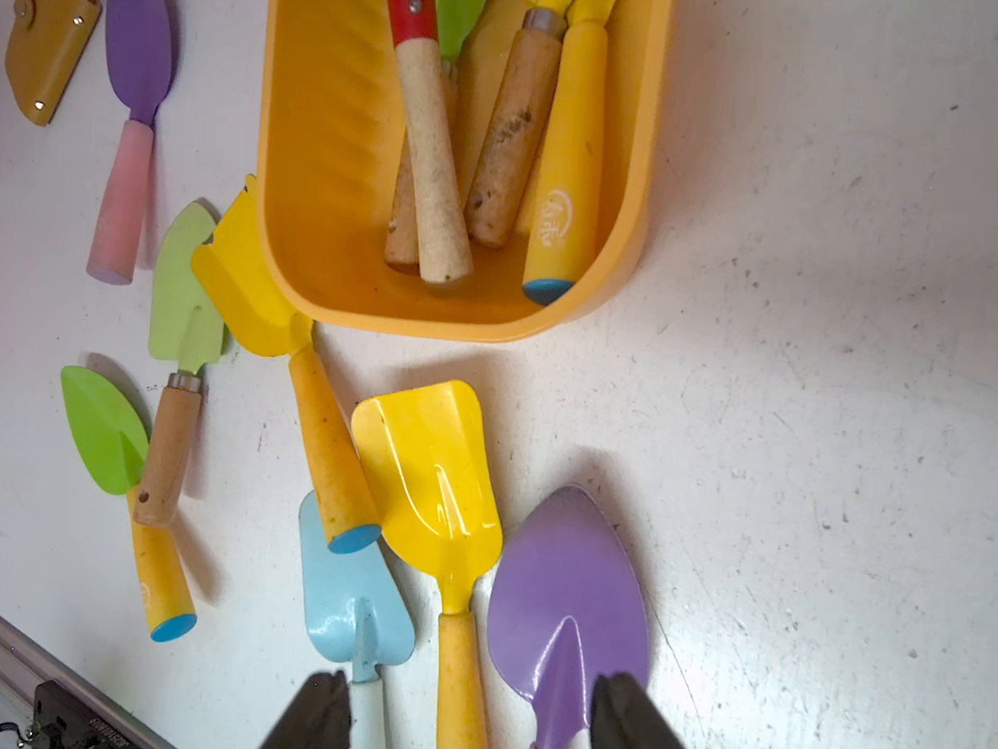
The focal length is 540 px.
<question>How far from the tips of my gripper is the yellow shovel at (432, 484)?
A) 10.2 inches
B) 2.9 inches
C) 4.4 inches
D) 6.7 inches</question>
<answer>D</answer>
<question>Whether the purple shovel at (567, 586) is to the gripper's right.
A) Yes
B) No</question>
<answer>A</answer>
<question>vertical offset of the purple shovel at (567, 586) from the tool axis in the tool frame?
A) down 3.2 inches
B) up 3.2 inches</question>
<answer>A</answer>
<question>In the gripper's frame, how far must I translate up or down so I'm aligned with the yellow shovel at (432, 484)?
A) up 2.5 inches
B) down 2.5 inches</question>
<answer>B</answer>
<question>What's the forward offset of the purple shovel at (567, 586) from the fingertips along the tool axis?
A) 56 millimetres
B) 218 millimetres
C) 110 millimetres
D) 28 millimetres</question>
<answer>C</answer>
